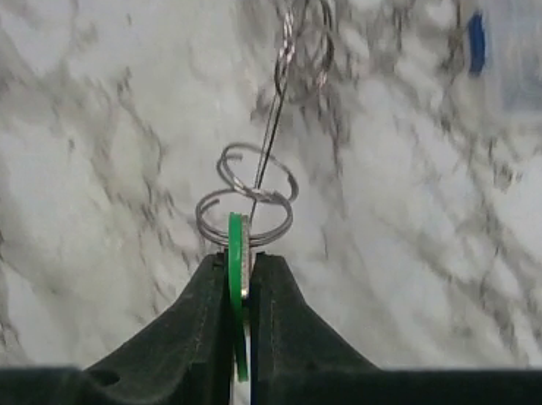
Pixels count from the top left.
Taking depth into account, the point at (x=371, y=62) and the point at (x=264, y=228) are 112 millimetres apart.
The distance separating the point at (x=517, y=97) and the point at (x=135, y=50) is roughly 214 millimetres.
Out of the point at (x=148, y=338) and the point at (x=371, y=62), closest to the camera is the point at (x=148, y=338).
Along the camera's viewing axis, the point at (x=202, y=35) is 336 millimetres out.
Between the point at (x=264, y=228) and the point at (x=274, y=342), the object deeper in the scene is the point at (x=264, y=228).
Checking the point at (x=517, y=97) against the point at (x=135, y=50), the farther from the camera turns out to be the point at (x=135, y=50).
